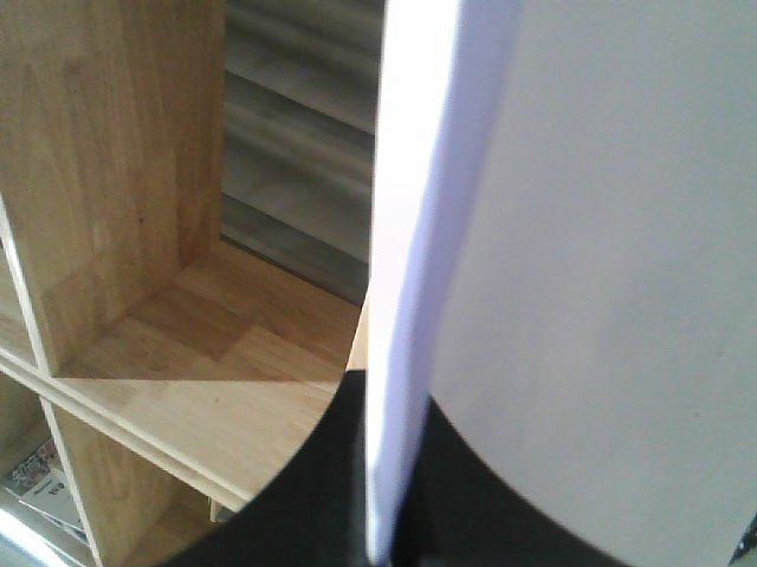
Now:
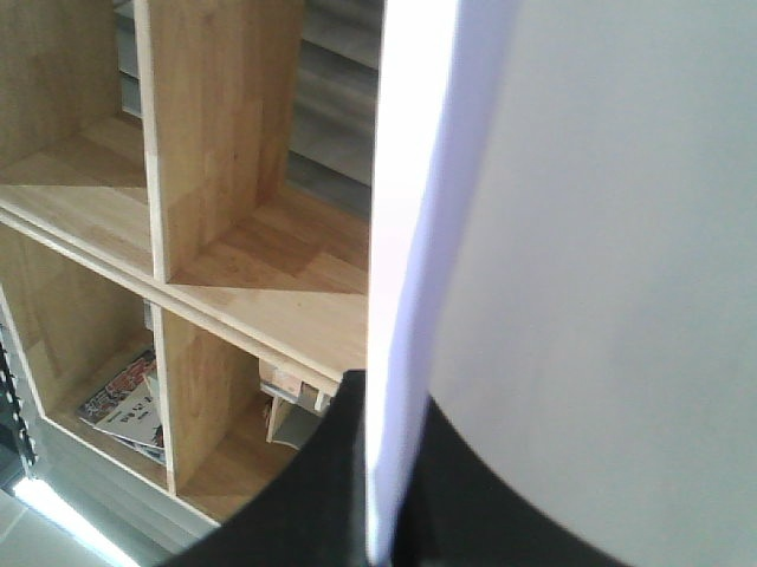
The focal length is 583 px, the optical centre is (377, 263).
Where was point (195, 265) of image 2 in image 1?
[94, 350]
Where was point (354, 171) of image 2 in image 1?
[302, 222]
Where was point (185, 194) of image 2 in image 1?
[66, 275]
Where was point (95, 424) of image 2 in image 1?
[21, 496]
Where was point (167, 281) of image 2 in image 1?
[53, 375]
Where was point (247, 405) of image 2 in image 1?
hidden
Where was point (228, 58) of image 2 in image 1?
[114, 112]
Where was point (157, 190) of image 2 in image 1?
[22, 278]
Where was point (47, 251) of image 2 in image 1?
out of view
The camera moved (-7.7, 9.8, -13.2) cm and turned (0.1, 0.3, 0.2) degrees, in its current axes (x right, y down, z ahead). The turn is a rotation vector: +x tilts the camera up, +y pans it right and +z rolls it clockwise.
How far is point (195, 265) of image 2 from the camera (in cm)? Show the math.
Same point in image 1: (94, 350)
Lens distortion: small
Without the rotation = (94, 350) rotated by (-0.1, -0.3, -0.2) degrees = (90, 352)
Shift in x = 90 − 195 = -105 px
Pixels from centre = 90 − 377 = -287 px
Depth = (focal length × move right − pixels from centre × move ahead) / shift = (583 × (-7.7) − (-287) × (-13.2)) / (-105) = (-4489.1 − 3788.4) / (-105) = -8277.5 / (-105) = 78.8 cm
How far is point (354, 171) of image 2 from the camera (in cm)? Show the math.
Same point in image 1: (302, 222)
Lens distortion: small
Without the rotation = (302, 222) rotated by (-0.1, -0.3, -0.2) degrees = (299, 223)
Shift in x = 299 − 354 = -55 px
Pixels from centre = 299 − 377 = -78 px
Depth = (focal length × move right − pixels from centre × move ahead) / shift = (583 × (-7.7) − (-78) × (-13.2)) / (-55) = (-4489.1 − 1029.6) / (-55) = -5518.7 / (-55) = 100.3 cm
